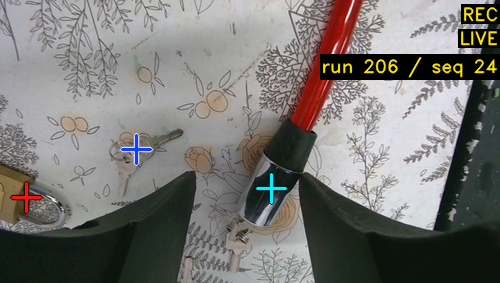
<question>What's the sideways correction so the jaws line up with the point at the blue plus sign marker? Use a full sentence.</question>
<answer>With respect to the gripper tips, the lateral displacement of the point at the blue plus sign marker is 2.7 inches to the left.</answer>
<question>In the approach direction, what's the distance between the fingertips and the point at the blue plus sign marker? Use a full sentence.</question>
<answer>Only counting the approach direction, the point at the blue plus sign marker is forward of the fingertip plane by 0.6 inches.</answer>
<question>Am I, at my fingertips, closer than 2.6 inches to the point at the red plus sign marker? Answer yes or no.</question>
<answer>No.</answer>
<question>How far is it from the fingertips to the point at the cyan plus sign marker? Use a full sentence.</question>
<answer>Distance from the claw tips to the point at the cyan plus sign marker is estimated at 0.7 inches.</answer>
